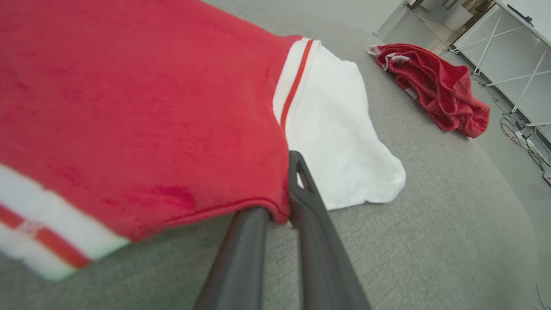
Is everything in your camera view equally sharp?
No, the parts closest to the camera, such as the gripper, are blurry.

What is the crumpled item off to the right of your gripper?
It is a bunched-up piece of red fabric with a bit of white on it.

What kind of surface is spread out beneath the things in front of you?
They are on a plain grey surface that looks like fabric.

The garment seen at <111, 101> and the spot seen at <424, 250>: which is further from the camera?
spot seen at <424, 250>

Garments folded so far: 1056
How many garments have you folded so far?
I have folded 1056 garments so far.

